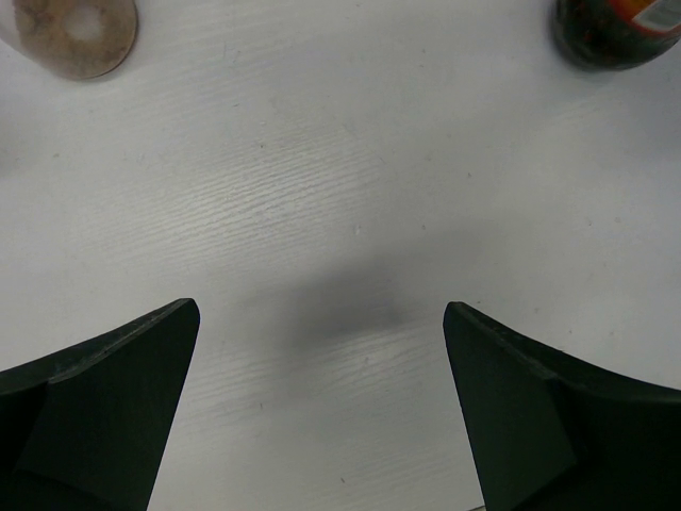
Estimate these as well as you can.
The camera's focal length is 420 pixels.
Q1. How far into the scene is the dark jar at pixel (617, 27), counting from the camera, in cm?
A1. It's roughly 19.8 cm from the lens.

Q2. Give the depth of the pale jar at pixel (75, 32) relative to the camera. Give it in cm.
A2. About 20.6 cm from the camera.

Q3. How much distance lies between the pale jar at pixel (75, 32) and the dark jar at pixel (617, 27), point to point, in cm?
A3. ~26.7 cm

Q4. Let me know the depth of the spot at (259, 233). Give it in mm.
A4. Maybe 231 mm.

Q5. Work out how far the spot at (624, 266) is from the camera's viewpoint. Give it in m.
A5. 0.242 m.

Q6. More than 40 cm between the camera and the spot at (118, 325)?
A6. No.

